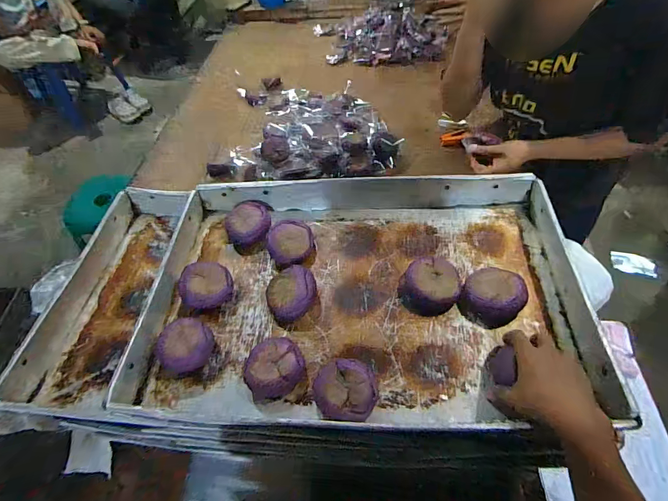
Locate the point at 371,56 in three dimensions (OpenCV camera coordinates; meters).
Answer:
(0.153, -0.789, 1.502)

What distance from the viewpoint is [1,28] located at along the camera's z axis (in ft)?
6.59

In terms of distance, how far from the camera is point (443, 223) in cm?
65.2

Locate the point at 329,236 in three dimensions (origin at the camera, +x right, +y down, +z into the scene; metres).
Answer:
(-0.007, -0.026, 0.663)

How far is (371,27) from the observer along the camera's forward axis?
1575mm

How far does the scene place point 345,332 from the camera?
1.802ft

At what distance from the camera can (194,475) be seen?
61.3cm

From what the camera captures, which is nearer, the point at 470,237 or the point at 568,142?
the point at 470,237

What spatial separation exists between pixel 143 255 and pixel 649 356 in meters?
2.18

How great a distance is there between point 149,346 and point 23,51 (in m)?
2.53

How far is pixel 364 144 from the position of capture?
1110mm

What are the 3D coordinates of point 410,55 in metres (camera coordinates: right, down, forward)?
(0.306, -0.785, 1.483)

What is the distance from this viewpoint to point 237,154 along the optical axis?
3.735 ft

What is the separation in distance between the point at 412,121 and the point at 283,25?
0.96m

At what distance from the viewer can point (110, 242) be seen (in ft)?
2.15

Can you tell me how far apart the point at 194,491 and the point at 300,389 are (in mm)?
298

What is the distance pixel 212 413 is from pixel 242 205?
36.1 cm

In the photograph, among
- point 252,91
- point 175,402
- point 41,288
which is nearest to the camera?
point 175,402

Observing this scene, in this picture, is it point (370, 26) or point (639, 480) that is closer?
point (639, 480)

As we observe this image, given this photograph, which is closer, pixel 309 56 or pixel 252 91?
pixel 252 91

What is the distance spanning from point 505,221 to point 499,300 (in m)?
0.19

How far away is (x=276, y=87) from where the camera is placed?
1.37 metres

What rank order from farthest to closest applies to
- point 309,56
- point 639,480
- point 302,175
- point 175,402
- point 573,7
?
point 309,56, point 302,175, point 573,7, point 639,480, point 175,402
